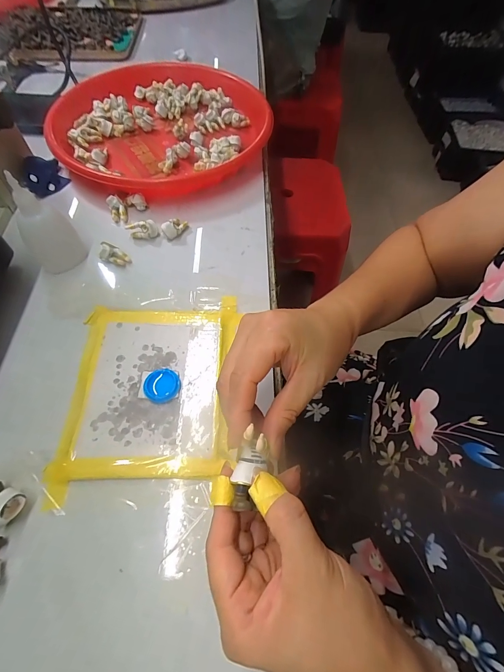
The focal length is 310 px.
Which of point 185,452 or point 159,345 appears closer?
point 185,452

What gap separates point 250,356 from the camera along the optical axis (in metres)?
0.177

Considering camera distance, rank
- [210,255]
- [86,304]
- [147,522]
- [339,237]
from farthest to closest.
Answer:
[339,237], [210,255], [86,304], [147,522]

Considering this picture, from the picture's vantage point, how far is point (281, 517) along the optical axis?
0.153m

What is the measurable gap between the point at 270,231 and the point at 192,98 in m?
0.282

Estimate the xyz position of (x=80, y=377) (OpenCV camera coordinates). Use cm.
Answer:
(-14.9, 3.6, 27.1)

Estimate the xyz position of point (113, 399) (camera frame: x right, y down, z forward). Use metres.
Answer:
(-0.116, 0.053, 0.261)

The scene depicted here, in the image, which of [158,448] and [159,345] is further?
[159,345]

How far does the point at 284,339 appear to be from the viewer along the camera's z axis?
0.587 feet

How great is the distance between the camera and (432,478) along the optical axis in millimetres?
206

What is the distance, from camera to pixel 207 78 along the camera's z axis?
0.490 meters

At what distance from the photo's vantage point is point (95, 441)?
0.797 ft

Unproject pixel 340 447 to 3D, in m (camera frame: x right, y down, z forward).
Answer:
(0.097, 0.122, 0.340)

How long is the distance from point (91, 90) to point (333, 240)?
0.535 m

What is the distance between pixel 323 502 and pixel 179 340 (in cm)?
22.9

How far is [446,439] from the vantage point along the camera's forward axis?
0.199 m

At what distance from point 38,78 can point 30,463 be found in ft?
2.136

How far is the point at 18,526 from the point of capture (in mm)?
218

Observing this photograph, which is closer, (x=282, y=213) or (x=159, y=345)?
(x=159, y=345)

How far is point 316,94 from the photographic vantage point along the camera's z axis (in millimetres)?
1166

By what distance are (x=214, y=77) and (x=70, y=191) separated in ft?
0.960

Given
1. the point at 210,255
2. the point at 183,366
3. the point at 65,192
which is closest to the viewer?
the point at 183,366

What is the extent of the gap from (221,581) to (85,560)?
5.06 inches
